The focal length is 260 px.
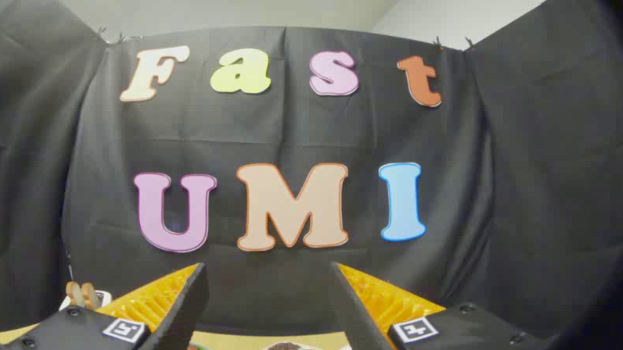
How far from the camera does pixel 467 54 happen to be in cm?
101.0

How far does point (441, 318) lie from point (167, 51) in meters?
1.250

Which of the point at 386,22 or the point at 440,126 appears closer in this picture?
the point at 440,126

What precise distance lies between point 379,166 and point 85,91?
1333 mm

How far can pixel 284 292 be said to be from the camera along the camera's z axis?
73.4 centimetres

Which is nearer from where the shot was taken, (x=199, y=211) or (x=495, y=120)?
(x=199, y=211)

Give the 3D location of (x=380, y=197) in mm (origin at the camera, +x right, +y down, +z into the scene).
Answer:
(232, 86, 834)

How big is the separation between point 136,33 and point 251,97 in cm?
252.2

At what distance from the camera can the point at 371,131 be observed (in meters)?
0.883

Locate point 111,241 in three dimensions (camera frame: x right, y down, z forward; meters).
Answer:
(-0.689, 0.286, 0.674)

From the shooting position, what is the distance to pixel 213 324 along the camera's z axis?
2.228ft

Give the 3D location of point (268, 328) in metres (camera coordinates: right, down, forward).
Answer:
(-0.120, 0.590, 0.702)

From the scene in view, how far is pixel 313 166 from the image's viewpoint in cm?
82.8

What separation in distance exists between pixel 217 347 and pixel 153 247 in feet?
1.405

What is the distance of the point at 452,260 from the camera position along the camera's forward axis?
804 mm

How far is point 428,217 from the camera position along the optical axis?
0.832 metres

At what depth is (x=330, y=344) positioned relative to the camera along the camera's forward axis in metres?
0.612

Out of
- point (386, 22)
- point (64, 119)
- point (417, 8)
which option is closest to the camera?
point (64, 119)

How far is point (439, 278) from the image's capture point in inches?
30.77

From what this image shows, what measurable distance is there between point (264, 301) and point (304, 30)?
1235mm

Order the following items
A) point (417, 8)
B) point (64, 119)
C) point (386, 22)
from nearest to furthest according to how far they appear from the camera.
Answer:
point (64, 119)
point (417, 8)
point (386, 22)

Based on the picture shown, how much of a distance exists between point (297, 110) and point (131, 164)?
63.7 centimetres
